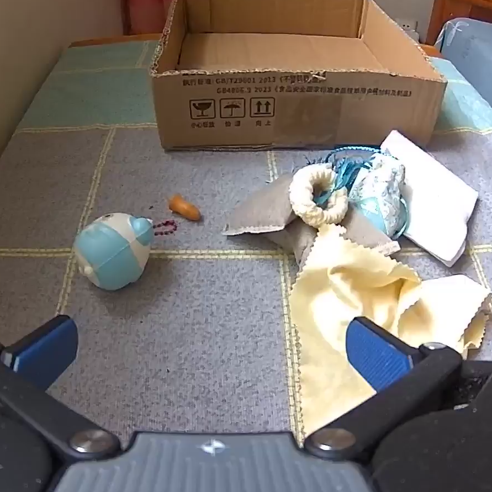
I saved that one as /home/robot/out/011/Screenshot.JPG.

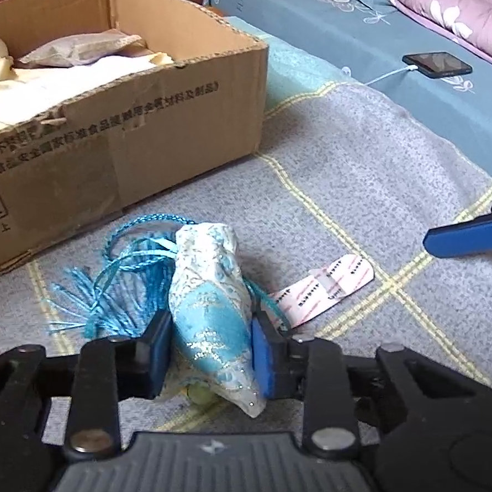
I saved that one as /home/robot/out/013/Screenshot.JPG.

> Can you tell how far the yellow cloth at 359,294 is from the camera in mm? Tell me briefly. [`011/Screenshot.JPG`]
Depth: 220 mm.
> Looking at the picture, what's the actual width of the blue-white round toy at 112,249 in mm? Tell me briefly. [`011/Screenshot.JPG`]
42 mm, roughly.
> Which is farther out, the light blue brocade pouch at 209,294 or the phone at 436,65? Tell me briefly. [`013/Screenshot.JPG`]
The phone is deeper.
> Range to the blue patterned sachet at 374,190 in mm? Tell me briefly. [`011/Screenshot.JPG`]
264 mm from the camera.
